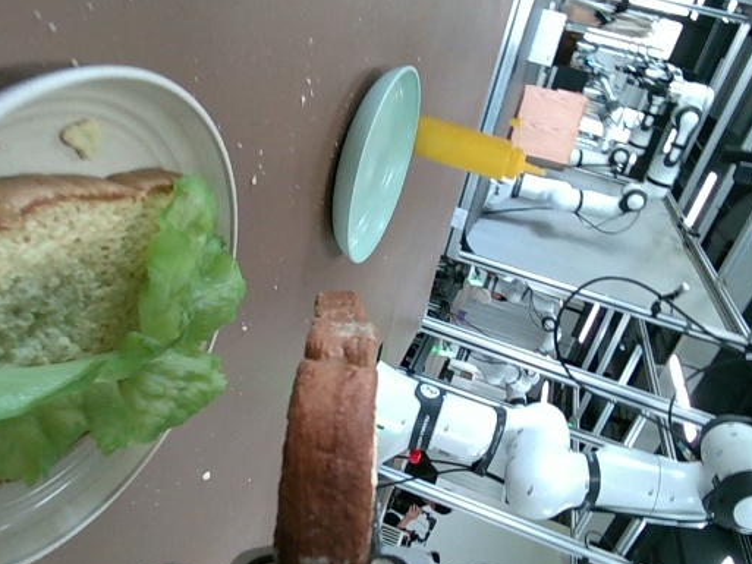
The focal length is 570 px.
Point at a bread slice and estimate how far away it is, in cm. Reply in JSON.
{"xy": [327, 484], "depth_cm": 10.7}
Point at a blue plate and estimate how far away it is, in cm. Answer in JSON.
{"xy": [389, 147], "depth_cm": 61.1}
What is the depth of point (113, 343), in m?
0.24
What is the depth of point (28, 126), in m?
0.19
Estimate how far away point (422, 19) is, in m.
0.61
